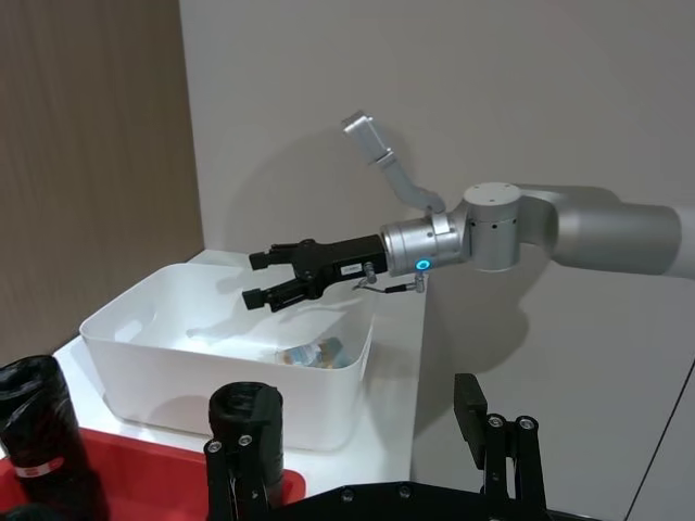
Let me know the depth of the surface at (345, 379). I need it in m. 0.390 m
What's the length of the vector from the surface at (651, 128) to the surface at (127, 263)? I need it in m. 0.884 m
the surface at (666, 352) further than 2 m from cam no
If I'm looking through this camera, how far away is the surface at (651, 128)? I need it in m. 0.681 m
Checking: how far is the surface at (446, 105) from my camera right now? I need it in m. 0.729 m
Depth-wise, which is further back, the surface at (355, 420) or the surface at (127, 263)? the surface at (127, 263)
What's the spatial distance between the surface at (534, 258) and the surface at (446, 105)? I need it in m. 0.328 m
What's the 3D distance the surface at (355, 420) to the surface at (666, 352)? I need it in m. 0.687 m
